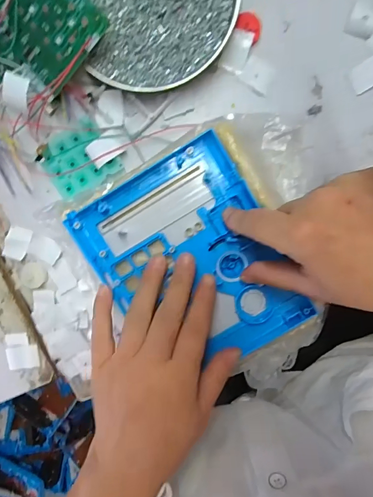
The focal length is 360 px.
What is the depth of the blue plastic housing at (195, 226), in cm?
28.5
